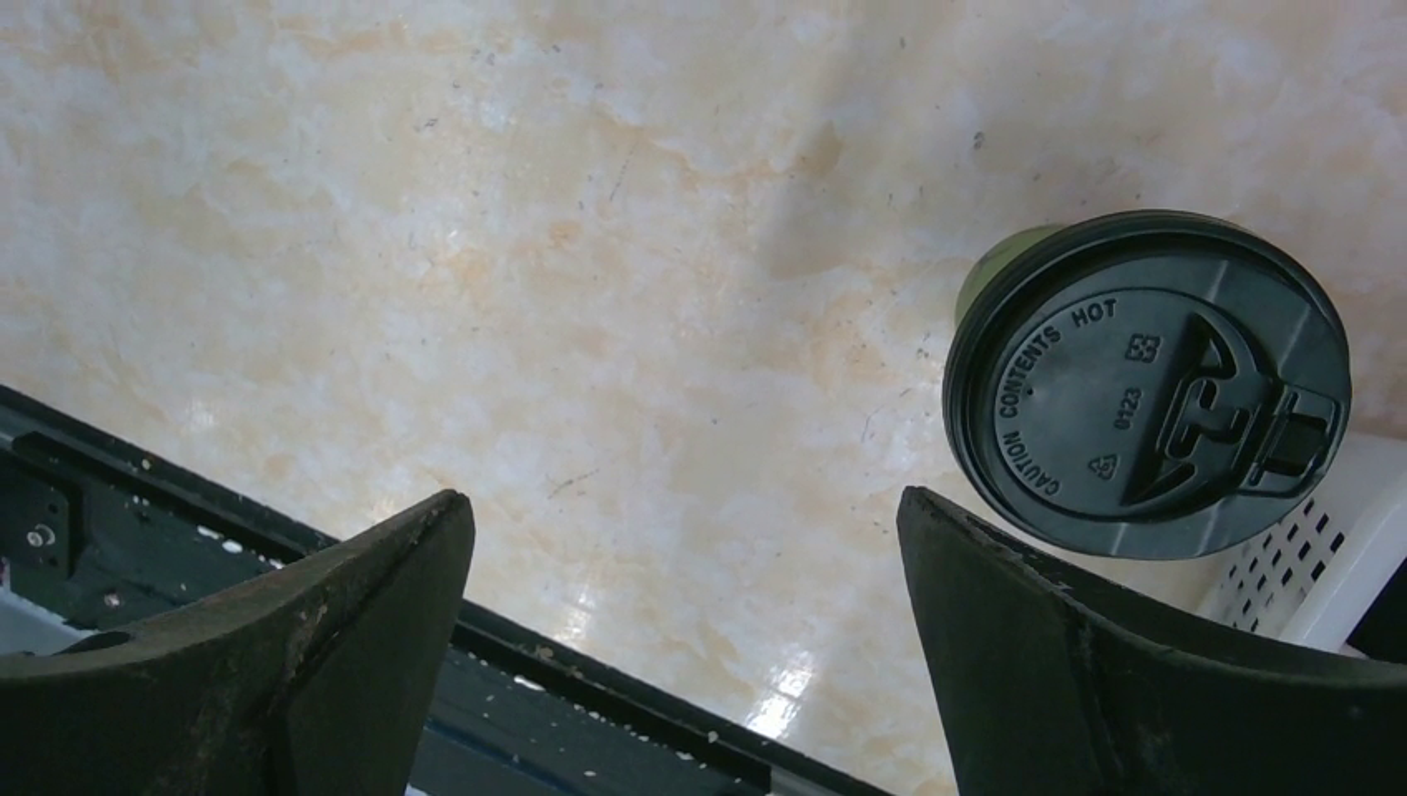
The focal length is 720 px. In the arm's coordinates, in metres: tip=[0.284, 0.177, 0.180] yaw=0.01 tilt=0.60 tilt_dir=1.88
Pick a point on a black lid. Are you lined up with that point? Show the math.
Black lid: pixel (1145, 380)
Going straight down, the gripper lands at: (769, 339)
Error right in the image ~ 0.102 m
Error up in the image ~ 0.019 m (measured in the arm's xy plane; from this camera angle, the point appears below the landing spot)
Image right, in the arm's axes = (cos(yaw), sin(yaw)) = (cos(0.01), sin(0.01)) = (1.000, 0.010)
Image up, in the arm's axes = (-sin(yaw), cos(yaw)) = (-0.010, 1.000)
Move = error right * image right + error up * image up = 0.102 * (1.000, 0.010) + 0.019 * (-0.010, 1.000) = (0.102, 0.020) m
New position = tip + move = (0.284, 0.177) + (0.102, 0.020) = (0.386, 0.197) m
Distance to move = sqrt(0.102**2 + 0.020**2) = 0.104 m
Lined up (within 0.02 m)? 0.104 >= 0.02, so no
